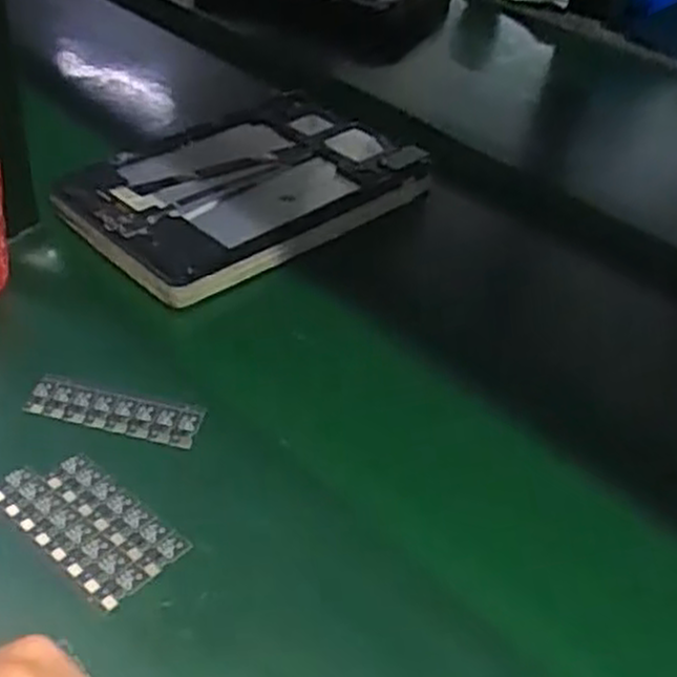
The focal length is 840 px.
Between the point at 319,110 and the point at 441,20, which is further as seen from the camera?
the point at 441,20

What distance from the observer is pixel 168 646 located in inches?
12.93

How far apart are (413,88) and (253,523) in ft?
1.870

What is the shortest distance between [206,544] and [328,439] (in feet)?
0.324

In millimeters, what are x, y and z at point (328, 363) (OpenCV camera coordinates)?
(-8, 16, 494)

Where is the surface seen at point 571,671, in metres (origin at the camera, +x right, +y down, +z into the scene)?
(0.097, 0.141, 0.358)

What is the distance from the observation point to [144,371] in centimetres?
46.4

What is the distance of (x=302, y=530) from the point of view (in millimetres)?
393

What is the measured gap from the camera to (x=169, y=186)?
0.581 metres

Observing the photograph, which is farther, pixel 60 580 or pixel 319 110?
pixel 319 110

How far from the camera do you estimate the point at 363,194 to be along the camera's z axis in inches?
23.52

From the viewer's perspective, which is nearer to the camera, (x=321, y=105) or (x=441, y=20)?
(x=321, y=105)

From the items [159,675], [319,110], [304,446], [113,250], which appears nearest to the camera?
[159,675]

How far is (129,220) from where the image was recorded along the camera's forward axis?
54.2 centimetres

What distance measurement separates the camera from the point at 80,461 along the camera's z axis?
0.401 metres

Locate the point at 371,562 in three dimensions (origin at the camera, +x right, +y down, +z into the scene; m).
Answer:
(0.014, 0.104, 0.386)

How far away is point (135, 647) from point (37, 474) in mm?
111

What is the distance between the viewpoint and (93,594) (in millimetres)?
346

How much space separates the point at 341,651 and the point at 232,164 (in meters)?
0.383

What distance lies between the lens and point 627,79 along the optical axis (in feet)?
3.075

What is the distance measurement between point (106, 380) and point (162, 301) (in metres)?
0.083

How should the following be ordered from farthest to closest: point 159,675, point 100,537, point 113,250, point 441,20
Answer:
point 441,20
point 113,250
point 100,537
point 159,675

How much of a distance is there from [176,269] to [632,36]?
656 millimetres
